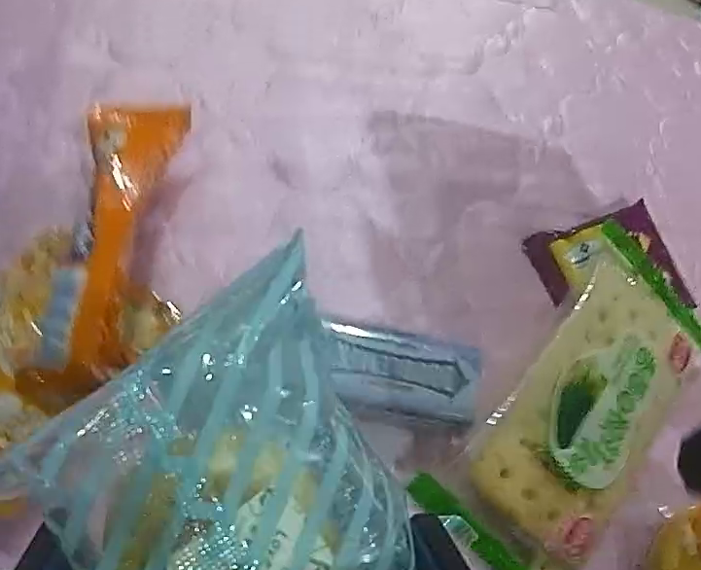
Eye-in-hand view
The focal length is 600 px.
- How far does the point at x=447, y=94 lie from the point of view of this shot?
- About 260mm.
- How far does the point at x=584, y=512 lie from the point of view of this shot?
- About 172mm.
- How far does the point at x=225, y=389 lie from the point of view of this shot?
- About 99mm.
- How far does the point at x=376, y=3 lie from the point of view of this shot?
- About 284mm.
- How far does the point at x=355, y=551 lie from the point of view of this shot?
- About 94mm.
- How far does the point at x=644, y=376 lie from the point of view of this shot?
- About 193mm.
- Estimate depth: the point at x=634, y=427.
- About 186mm.
- I need the actual distance from the point at x=584, y=512 to the point at x=644, y=376, not the on-screen one.
- About 53mm.
